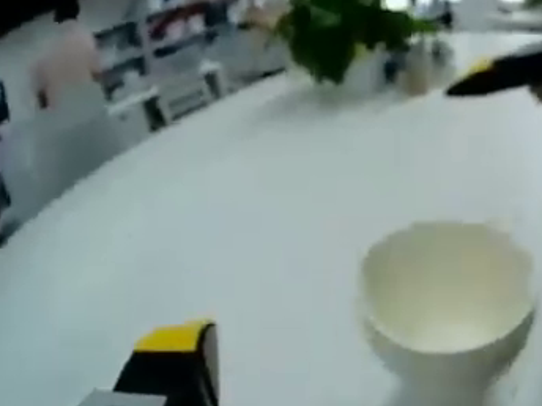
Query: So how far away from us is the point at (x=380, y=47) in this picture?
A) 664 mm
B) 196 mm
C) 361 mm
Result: A
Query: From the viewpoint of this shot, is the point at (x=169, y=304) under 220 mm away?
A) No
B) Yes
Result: A
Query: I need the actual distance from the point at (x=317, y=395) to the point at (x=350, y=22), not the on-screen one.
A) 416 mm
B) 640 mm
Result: B
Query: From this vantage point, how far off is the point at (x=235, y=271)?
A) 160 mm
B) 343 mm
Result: B
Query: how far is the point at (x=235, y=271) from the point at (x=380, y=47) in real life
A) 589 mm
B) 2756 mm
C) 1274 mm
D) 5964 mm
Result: A
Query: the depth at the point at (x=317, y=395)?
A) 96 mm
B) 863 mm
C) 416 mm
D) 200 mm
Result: D
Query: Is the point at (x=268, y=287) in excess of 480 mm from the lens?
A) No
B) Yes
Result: A
